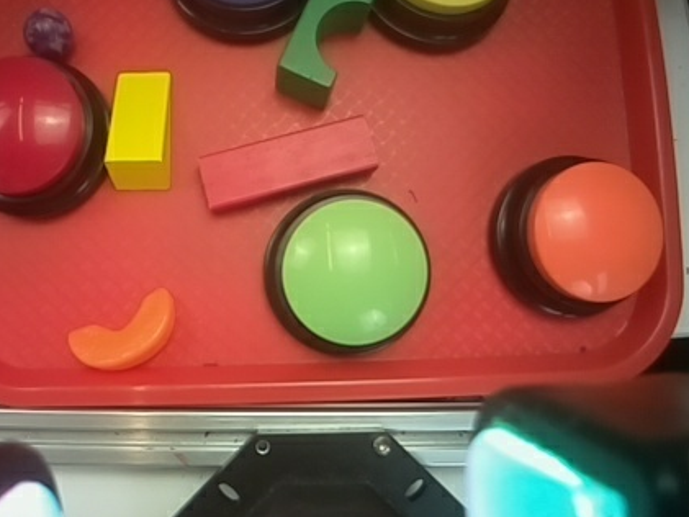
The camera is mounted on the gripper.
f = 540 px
Estimate depth: the spot at pixel [247, 416].
Answer:
Along the camera's viewing axis, the spot at pixel [247, 416] is 28.4 centimetres out.
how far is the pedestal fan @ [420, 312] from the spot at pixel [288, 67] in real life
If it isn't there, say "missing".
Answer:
missing
Find a red tray and give the pixel. If it isn't there, say "missing".
Answer:
[593, 46]
If I'm looking through this camera, how far away is the spot at pixel [66, 98]?
Answer:
Judging by eye, the spot at pixel [66, 98] is 26.0 centimetres from the camera.
Give the pixel coordinates of a red-domed button. If it isn't there, say "missing".
Answer:
[22, 131]
Do you see a tiny shiny purple ball anywhere? (Y/N)
Answer:
Y
